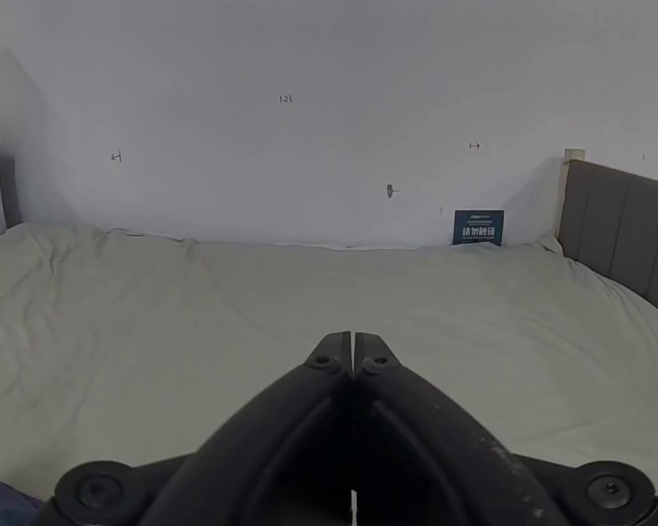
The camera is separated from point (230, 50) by 101.0 centimeters.
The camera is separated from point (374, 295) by 86.5 centimeters.
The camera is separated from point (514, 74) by 97.8 centimeters.
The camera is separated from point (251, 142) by 112.0 centimeters.
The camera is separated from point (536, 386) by 52.9 centimeters.
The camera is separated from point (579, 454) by 38.8 centimeters.
